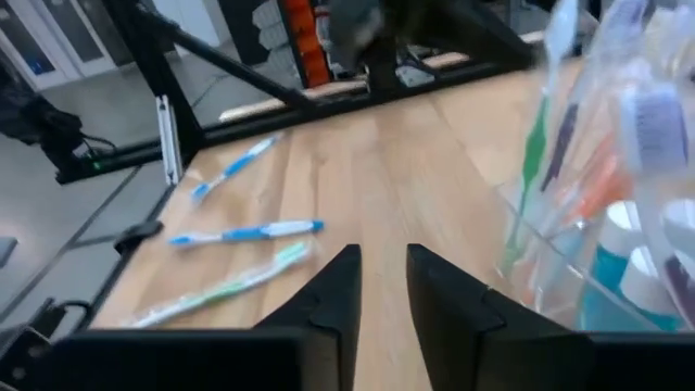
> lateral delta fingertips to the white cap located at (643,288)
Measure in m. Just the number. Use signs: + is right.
+0.115
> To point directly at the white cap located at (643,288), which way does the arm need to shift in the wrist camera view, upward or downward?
down
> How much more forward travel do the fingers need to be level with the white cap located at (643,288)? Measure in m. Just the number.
0.030
